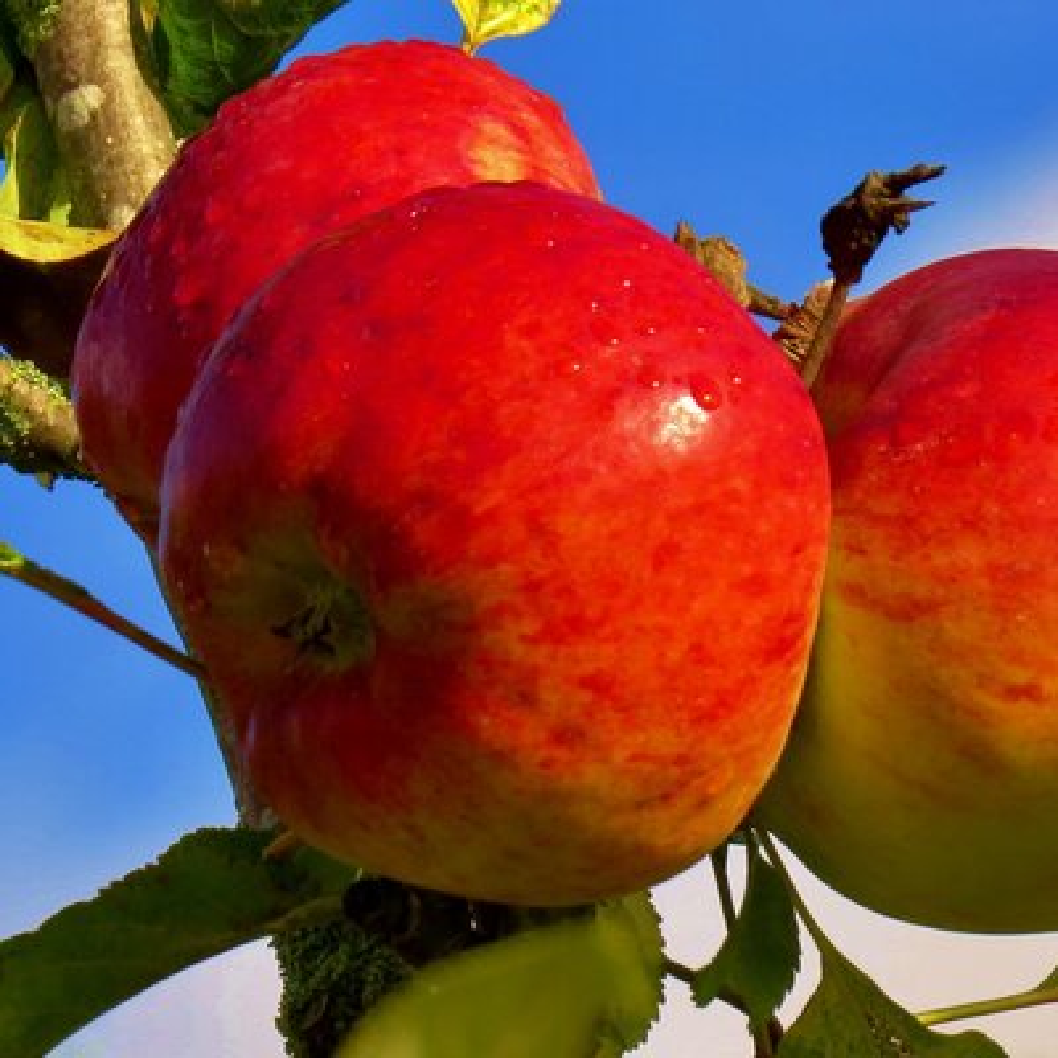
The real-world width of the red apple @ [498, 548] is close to 71 millimeters.
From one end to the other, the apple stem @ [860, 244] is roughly 26 millimeters.
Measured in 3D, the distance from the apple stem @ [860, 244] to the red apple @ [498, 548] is 63 millimeters.
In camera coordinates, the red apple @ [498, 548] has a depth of 303 millimeters.
